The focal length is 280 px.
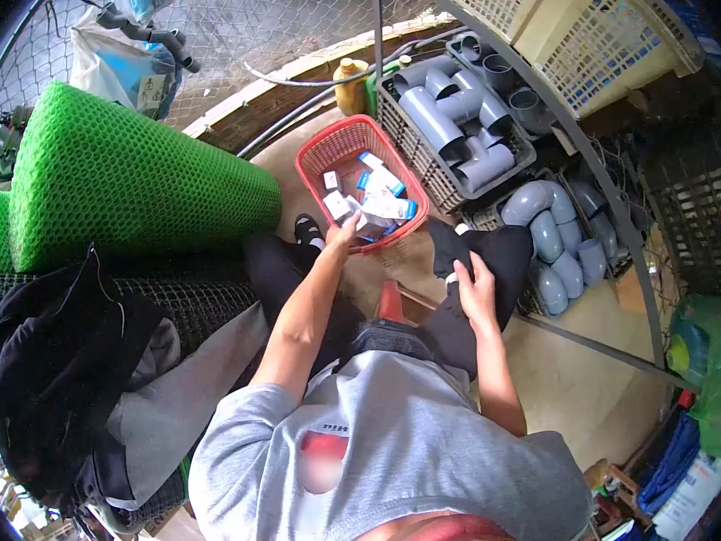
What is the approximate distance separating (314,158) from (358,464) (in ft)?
3.244

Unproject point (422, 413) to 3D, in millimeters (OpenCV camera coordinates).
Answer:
(73, 167, 289)

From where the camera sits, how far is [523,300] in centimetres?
92.2

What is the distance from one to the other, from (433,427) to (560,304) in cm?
78.9

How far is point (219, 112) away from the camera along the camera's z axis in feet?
3.081

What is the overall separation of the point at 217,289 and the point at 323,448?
0.492 metres

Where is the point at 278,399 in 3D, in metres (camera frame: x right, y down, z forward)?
(-0.093, 0.146, 0.282)

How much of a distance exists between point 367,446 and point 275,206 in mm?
987

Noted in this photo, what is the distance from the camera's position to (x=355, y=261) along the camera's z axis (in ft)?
3.931

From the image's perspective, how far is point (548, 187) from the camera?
736mm

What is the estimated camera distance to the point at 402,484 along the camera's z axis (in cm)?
17.4

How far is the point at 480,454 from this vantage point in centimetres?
21.1

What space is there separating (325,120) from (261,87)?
0.333 metres

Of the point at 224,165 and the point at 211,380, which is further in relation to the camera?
the point at 224,165

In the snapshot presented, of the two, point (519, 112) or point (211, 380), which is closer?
point (211, 380)

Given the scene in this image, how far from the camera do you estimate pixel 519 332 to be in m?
1.181

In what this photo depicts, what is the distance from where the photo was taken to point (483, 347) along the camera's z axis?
43.7 cm

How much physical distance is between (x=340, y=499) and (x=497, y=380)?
35.0 cm

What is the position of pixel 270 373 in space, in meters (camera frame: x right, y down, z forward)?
(-0.123, 0.140, 0.348)

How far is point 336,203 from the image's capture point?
3.023ft
